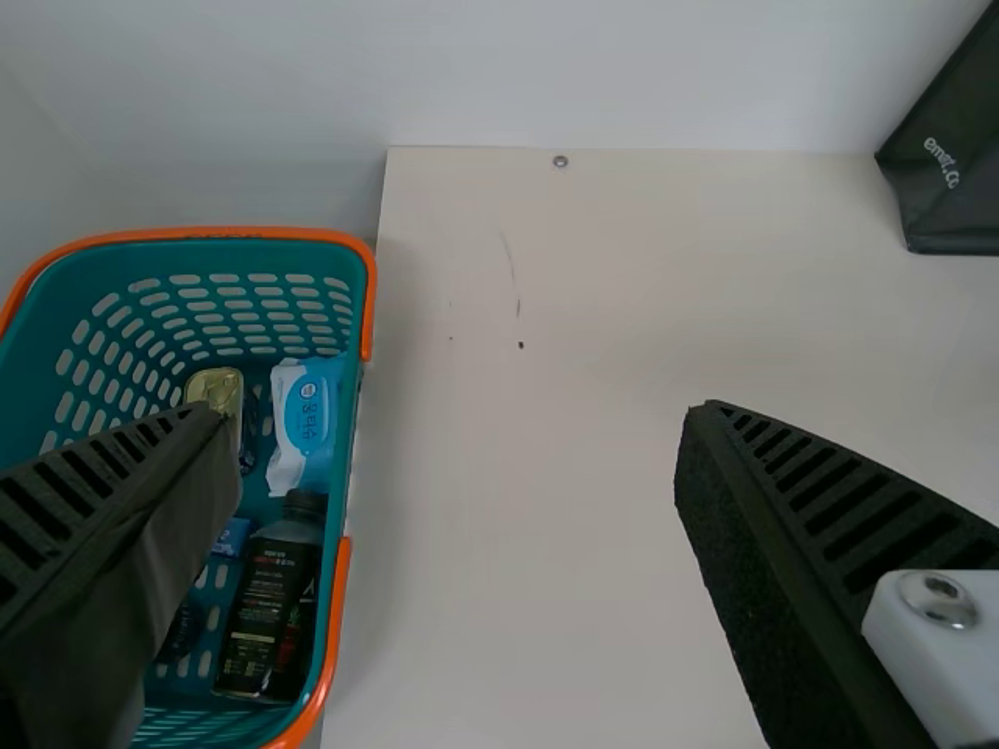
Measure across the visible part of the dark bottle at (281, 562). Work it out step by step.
Actual size ≈ 16.1 cm
Edges: (258, 696), (294, 490)
Size in pixels = √((294 − 258)² + (696 − 490)²) = 209 px
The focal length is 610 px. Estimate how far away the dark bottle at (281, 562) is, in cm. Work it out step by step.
Distance from the camera = focal length × actual size ÷ size in pixels = 610 × 16.1 ÷ 209 = 47.0 cm
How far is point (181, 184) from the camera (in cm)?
63.9
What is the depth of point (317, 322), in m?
0.580
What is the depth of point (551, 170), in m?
0.580
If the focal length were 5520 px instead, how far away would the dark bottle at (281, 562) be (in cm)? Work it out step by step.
Distance from the camera = focal length × actual size ÷ size in pixels = 5520 × 16.1 ÷ 209 = 425.2 cm
